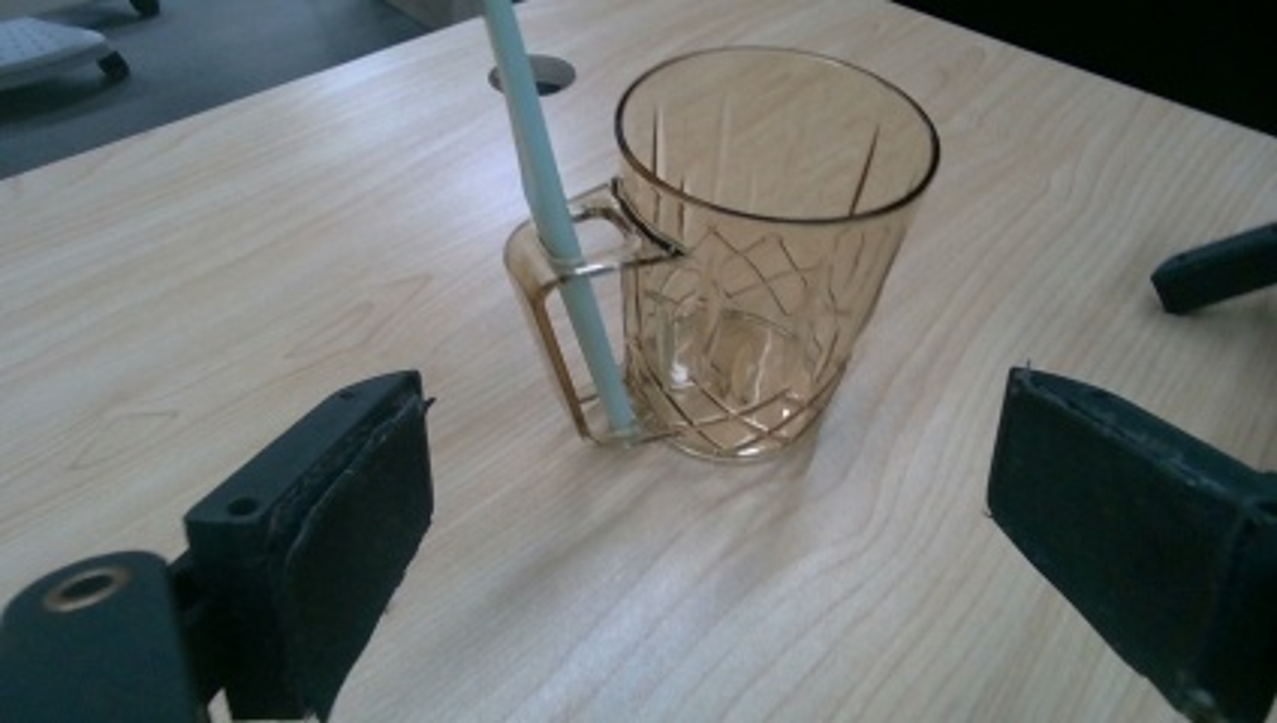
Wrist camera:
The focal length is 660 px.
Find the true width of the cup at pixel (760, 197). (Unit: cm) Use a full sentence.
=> The real-world width of the cup at pixel (760, 197) is close to 7.7 cm.
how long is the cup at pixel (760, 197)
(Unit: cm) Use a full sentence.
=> In the real world, the longest dimension of the cup at pixel (760, 197) is about 12.4 cm.
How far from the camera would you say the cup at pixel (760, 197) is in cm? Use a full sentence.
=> The depth of the cup at pixel (760, 197) is 20.9 cm.
